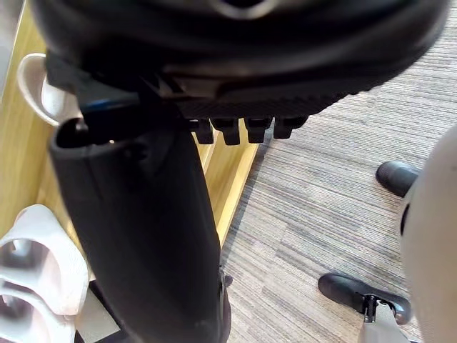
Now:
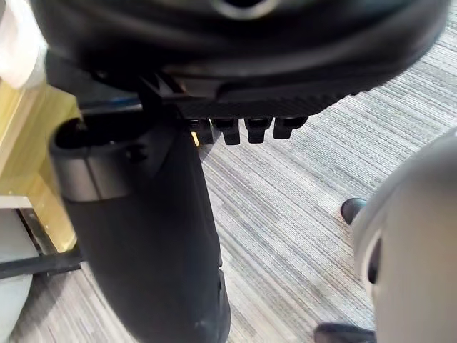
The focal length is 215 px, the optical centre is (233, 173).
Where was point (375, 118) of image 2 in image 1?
[427, 94]
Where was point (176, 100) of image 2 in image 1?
on the gripper
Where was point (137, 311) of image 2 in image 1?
on the gripper
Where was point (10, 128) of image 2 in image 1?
hidden
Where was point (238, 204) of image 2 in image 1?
[306, 222]
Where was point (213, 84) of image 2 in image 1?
on the gripper
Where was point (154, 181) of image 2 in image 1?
on the gripper
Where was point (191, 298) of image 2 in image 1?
on the gripper
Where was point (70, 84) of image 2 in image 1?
on the gripper
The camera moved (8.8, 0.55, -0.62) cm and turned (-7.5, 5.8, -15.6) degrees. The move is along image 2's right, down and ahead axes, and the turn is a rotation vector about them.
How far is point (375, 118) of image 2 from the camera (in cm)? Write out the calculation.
Match in image 1: (427, 94)
Lens distortion: small
Corrected for the turn = (427, 94) rotated by (7.5, -5.8, 15.6) degrees = (414, 120)
Disparity in x = 414 - 375 = 39 px
Pixels from centre = 414 - 233 = 181 px
Depth = (focal length * move right - pixels from centre * move ahead) / disparity = (215 * 8.8 - 181 * (-0.62)) / 39 = (1892 - (-112.22)) / 39 = 2004.22 / 39 = 51.4 cm
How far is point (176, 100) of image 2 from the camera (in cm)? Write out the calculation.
Match in image 1: it moves with the camera, so can't triangulate
Depth: about 5.6 cm
